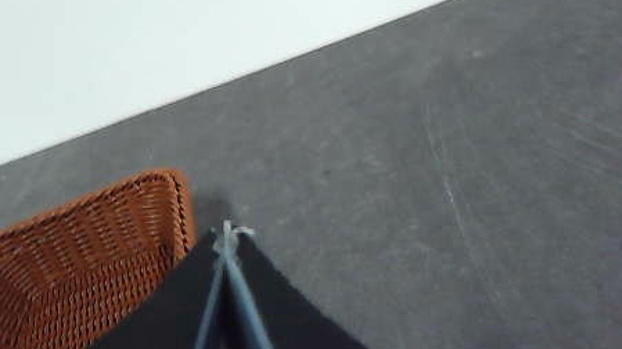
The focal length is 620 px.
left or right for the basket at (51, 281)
left
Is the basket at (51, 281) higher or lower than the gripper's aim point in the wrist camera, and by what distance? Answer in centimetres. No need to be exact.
24 centimetres down
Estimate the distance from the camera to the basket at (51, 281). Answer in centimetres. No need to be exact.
53 centimetres
